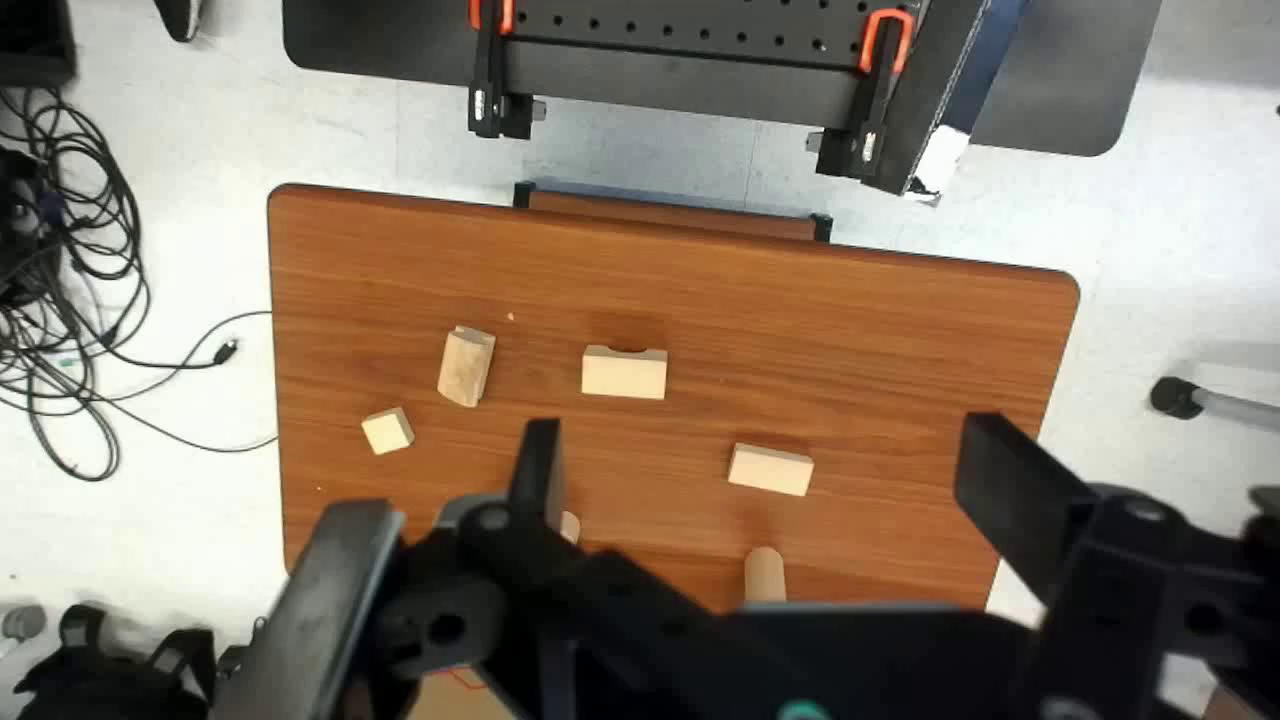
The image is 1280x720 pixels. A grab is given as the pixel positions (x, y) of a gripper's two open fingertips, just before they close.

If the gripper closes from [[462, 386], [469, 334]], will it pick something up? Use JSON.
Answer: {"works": false, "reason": "too_narrow"}

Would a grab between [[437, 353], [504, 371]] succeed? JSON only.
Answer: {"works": true}

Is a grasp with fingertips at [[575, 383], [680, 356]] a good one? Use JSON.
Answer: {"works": true}

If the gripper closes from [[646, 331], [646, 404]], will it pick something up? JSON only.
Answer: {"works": true}

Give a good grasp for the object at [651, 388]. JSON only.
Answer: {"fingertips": [[625, 400], [627, 334]]}

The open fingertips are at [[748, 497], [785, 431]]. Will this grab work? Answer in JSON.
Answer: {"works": true}

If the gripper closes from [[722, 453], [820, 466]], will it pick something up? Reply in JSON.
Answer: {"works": true}

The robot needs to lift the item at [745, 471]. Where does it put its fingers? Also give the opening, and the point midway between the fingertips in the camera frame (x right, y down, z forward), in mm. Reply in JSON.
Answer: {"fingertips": [[763, 493], [775, 436]], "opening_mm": 51, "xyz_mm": [101, 81, 576]}

